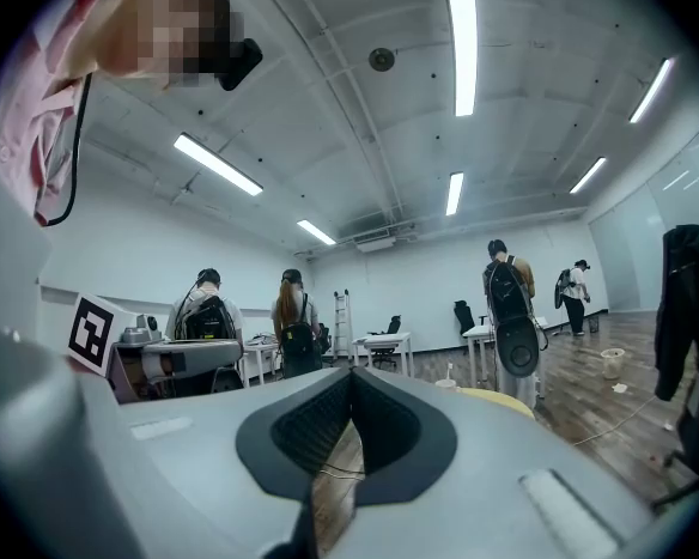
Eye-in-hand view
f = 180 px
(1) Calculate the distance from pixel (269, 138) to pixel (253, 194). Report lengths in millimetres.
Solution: 795 mm.
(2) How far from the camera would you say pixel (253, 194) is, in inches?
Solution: 86.0 in.
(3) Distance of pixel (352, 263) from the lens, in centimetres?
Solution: 505.9 cm.
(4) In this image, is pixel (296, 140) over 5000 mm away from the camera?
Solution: No.
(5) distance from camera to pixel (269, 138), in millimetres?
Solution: 1951 mm.
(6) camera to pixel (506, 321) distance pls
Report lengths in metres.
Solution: 1.131 m.
